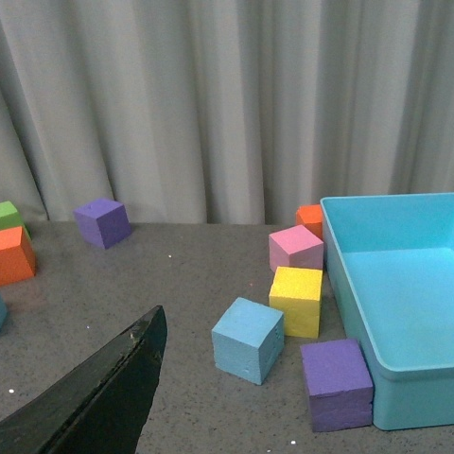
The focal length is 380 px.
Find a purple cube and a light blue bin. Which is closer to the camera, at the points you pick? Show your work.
Purple cube: pixel (335, 371), depth ≈ 35.3 cm
Light blue bin: pixel (415, 262), depth ≈ 60.1 cm
Depths: 35.3 < 60.1
Closer: purple cube
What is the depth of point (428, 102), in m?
0.65
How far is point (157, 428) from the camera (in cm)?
36.9
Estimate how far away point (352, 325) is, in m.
0.42
